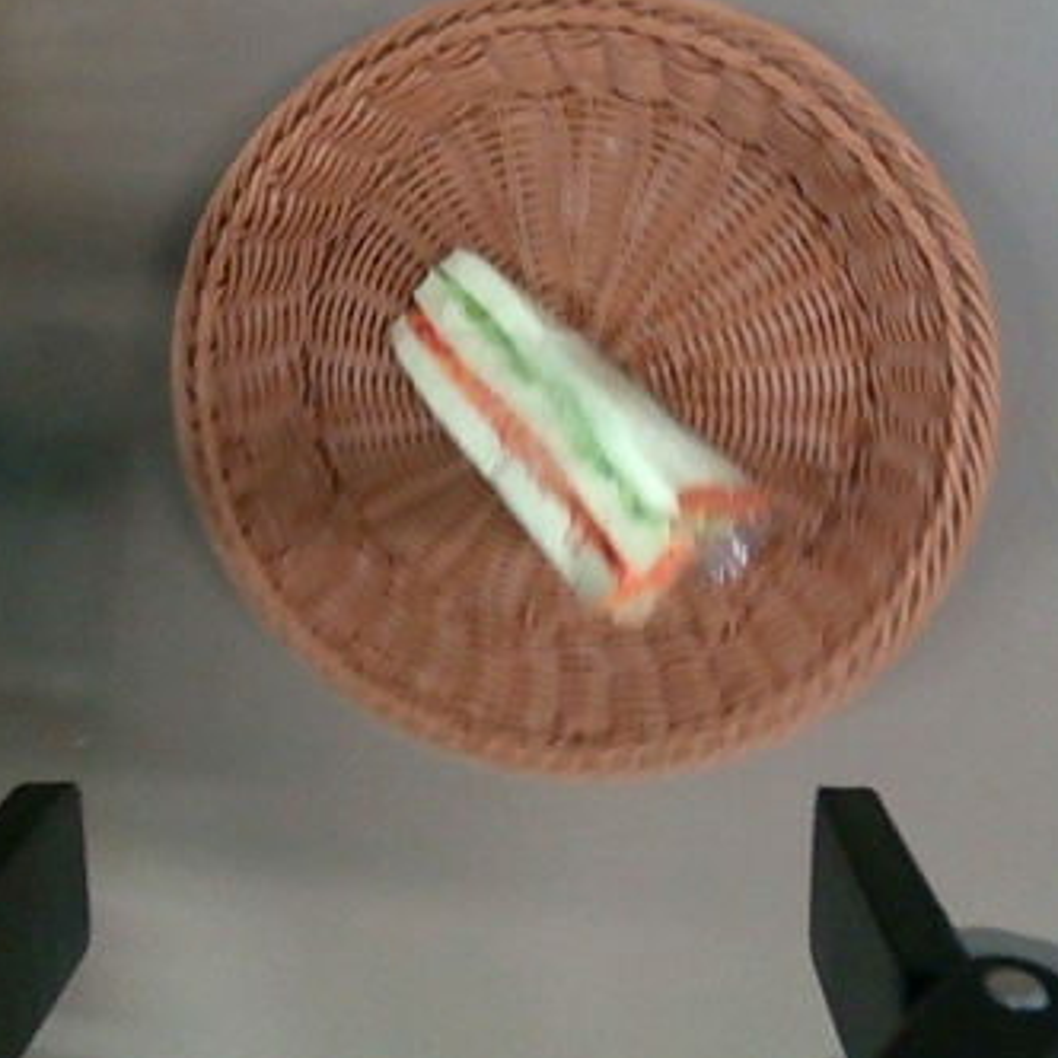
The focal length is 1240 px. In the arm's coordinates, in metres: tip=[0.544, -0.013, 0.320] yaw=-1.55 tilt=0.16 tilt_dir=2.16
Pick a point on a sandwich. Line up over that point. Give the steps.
Sandwich: at (565, 441)
Spot straight below the gripper: (623, 341)
Offset right in the image ~ -0.013 m
Offset up in the image ~ -0.018 m
Image right, in the arm's axes = (cos(yaw), sin(yaw)) = (cos(-1.55), sin(-1.55)) = (0.021, -1.000)
Image up, in the arm's axes = (-sin(yaw), cos(yaw)) = (1.000, 0.021)
Move = offset right * image right + offset up * image up = -0.013 * (0.021, -1.000) + (-0.018) * (1.000, 0.021) = (-0.018, 0.013) m
New position = tip + move = (0.544, -0.013) + (-0.018, 0.013) = (0.526, 0.000) m
Distance to move = sqrt((-0.018)**2 + 0.013**2) = 0.022 m
Lined up already (within 0.02 m)? 0.022 >= 0.02, so no
